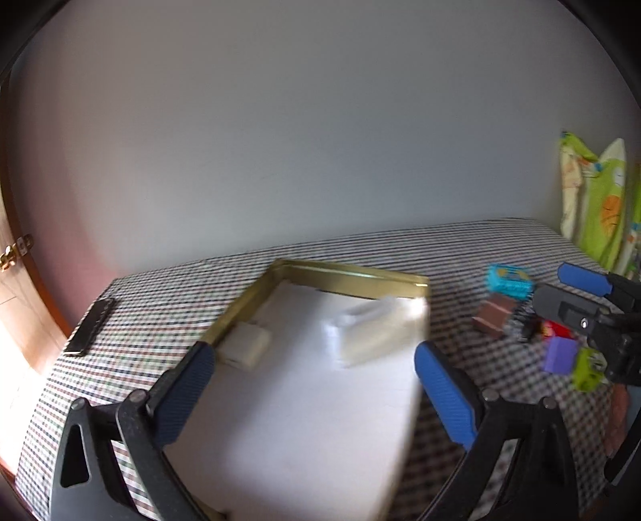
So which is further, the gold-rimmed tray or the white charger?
the gold-rimmed tray

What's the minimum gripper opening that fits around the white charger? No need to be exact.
41mm

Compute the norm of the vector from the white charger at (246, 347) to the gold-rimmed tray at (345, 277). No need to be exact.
141mm

